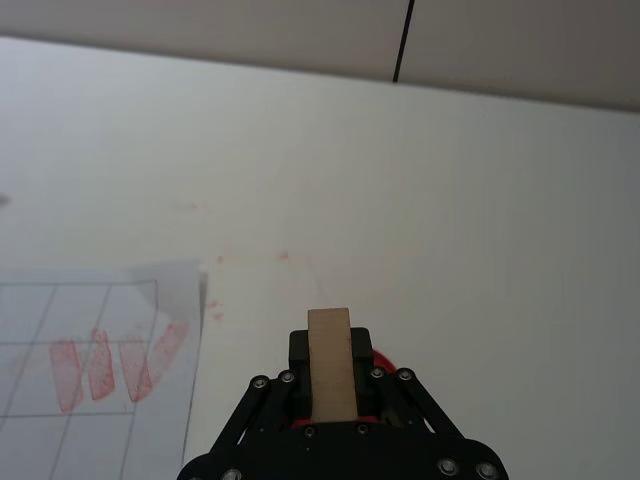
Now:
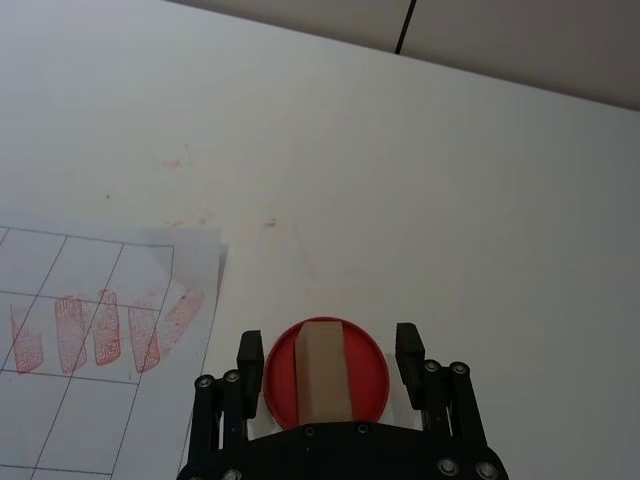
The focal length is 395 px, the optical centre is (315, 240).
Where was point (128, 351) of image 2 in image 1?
[121, 383]
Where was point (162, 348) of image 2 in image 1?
[153, 377]
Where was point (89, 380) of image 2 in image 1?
[86, 415]
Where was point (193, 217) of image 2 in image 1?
[174, 251]
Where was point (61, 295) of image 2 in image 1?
[55, 338]
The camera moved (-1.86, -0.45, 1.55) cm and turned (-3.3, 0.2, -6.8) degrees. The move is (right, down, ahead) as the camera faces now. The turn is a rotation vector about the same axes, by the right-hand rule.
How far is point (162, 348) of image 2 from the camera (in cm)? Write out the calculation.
In image 1: (153, 377)
Lens distortion: small
Without the rotation = (153, 377) rotated by (3.3, -0.2, 6.8) degrees = (141, 332)
Parallax in x = 141 - 162 = -21 px
Pixels from centre = 141 - 315 = -174 px
Depth = (focal length · move right - pixels from centre · move ahead) / parallax = (395 · (-1.86) - (-174) · 1.55) / (-21) = (-734.7 - (-269.7)) / (-21) = -465 / (-21) = 22.1 cm
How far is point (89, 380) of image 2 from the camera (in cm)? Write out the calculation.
In image 1: (86, 415)
Lens distortion: small
Without the rotation = (86, 415) rotated by (3.3, -0.2, 6.8) degrees = (72, 361)
Parallax in y = 361 - 380 = -19 px
Pixels from centre = 361 - 240 = 121 px
Depth = (focal length · move down - pixels from centre · move ahead) / parallax = (395 · (-0.45) - 121 · 1.55) / (-19) = (-177.75 - 187.55) / (-19) = -365.3 / (-19) = 19.2 cm
